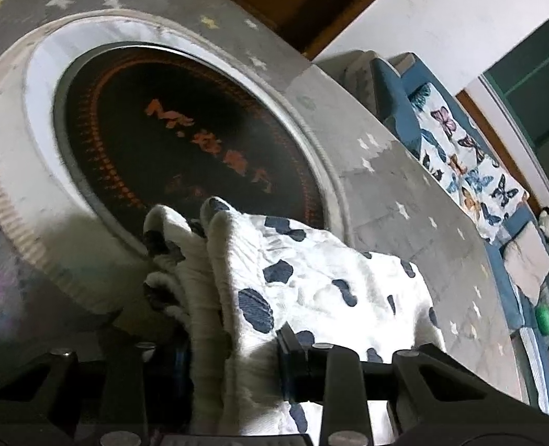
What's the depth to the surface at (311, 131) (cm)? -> About 41.0 centimeters.
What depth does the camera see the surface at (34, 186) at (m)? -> Close to 0.164 meters.
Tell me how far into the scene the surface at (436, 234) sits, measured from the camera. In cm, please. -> 52.5 centimeters, roughly.
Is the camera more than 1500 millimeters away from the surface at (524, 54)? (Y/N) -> Y
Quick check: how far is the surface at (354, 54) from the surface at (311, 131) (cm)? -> About 194.9 centimeters apart.
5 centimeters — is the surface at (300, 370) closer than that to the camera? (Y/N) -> N
